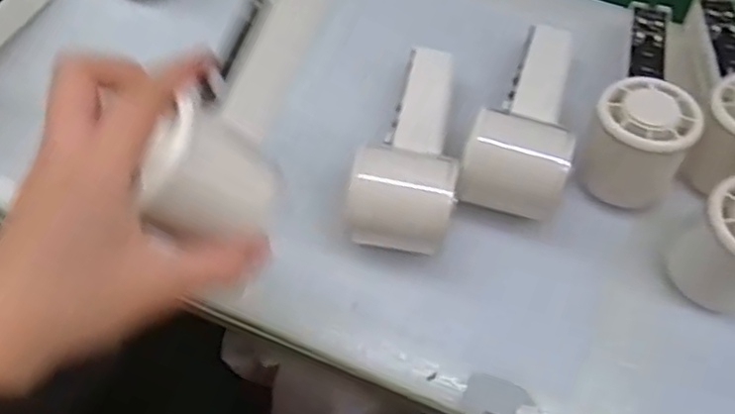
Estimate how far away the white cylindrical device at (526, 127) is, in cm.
41.7
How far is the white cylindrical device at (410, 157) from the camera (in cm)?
40.2
